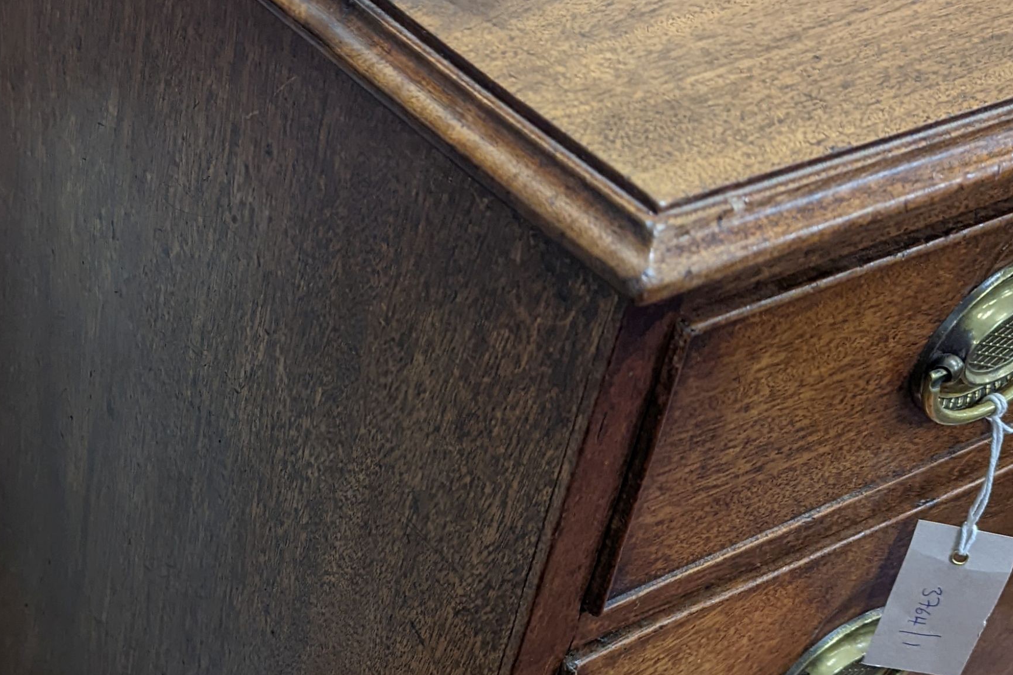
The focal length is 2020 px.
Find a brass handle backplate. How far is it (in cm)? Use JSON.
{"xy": [1001, 336], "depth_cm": 68.3}
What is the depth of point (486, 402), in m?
0.624
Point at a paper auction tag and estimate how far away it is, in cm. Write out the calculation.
Position in the image: (940, 601)
Opposite edges: (897, 667), (989, 532)
Size in the image = sqrt((989 - 897)**2 + (667 - 532)**2) = 163 px
Physical size ~ 6.1 cm
Depth = focal length * physical size / size in the image = 2020 * 6.1 / 163 = 75.6 cm
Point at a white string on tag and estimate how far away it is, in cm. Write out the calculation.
Position in the image: (985, 480)
Opposite edges: (961, 562), (1003, 397)
Size in the image = sqrt((1003 - 961)**2 + (562 - 397)**2) = 170 px
Physical size ~ 6.1 cm
Depth = focal length * physical size / size in the image = 2020 * 6.1 / 170 = 72.5 cm
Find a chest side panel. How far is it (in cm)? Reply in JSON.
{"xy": [201, 522], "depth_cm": 79.6}
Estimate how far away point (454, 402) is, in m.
0.637
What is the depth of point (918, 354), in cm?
66.4
